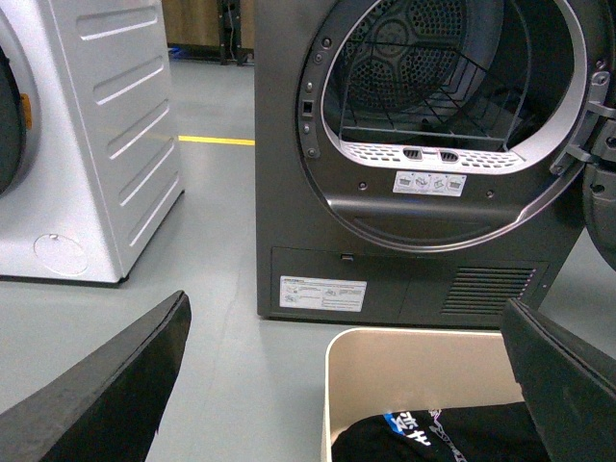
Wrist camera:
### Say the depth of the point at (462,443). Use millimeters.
Close to 555 millimeters.

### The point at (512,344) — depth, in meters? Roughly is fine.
Roughly 0.09 meters.

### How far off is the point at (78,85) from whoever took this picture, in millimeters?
The point at (78,85) sits about 674 millimeters away.

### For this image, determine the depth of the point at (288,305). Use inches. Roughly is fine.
The depth is 31 inches.

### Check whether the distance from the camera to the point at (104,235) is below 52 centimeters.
Nope

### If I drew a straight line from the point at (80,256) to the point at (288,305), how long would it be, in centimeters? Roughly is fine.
Around 44 centimeters.

